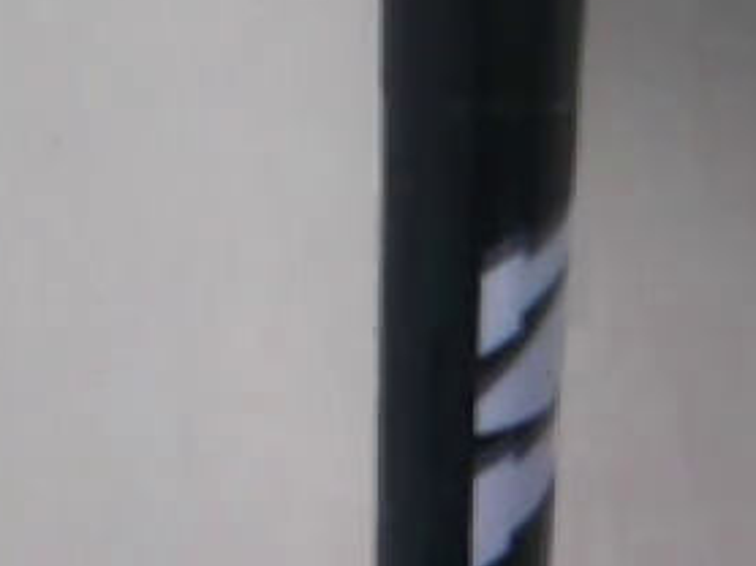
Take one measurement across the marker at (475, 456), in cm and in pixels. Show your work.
True size ≈ 1.2 cm
Edges: (380, 456), (554, 457)
Size in pixels = √((554 − 380)² + (457 − 456)²) = 174 px
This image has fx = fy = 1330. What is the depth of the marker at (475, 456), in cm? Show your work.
Depth = focal length × true size ÷ size in pixels = 1330 × 1.2 ÷ 174 = 9.2 cm
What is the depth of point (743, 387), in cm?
15.4
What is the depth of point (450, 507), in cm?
9.3
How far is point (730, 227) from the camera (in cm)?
15.0
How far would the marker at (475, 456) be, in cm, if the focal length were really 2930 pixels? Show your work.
Depth = focal length × true size ÷ size in pixels = 2930 × 1.2 ÷ 174 = 20.2 cm
